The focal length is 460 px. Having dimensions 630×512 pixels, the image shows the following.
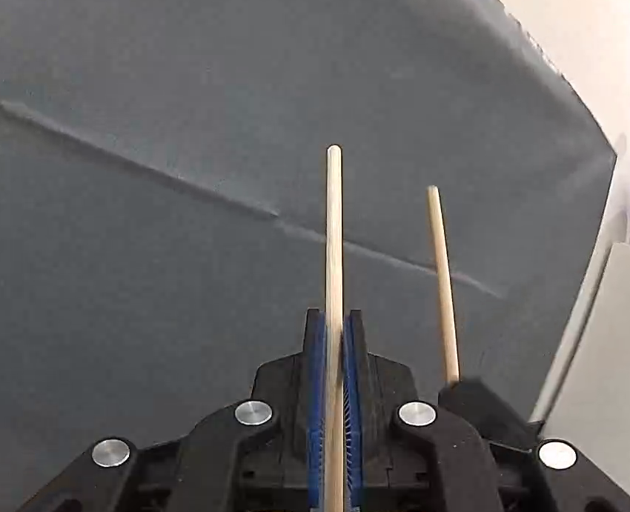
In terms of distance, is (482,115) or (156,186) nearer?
(156,186)

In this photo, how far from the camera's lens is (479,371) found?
55.0 centimetres

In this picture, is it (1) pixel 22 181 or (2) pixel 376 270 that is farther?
(2) pixel 376 270

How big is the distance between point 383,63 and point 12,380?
0.37 m

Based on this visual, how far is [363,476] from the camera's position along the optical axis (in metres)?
0.07

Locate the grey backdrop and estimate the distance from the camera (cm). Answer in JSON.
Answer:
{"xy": [35, 173], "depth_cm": 23.6}

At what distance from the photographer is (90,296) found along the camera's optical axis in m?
0.28

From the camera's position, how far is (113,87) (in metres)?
0.25

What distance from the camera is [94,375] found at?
0.948 feet

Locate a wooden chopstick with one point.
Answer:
(333,247)

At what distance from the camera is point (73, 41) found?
22.5 cm

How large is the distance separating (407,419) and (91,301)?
9.96 inches

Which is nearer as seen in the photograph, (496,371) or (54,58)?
(54,58)

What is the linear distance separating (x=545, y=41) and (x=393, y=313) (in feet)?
1.26

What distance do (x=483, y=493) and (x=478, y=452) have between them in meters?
0.01

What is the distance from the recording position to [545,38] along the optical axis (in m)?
0.47

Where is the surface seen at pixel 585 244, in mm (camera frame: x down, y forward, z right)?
(-9, 655, 441)

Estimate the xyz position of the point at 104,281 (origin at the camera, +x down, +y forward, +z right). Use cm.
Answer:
(1.9, 27.8, -13.7)

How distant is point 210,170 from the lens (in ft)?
0.98
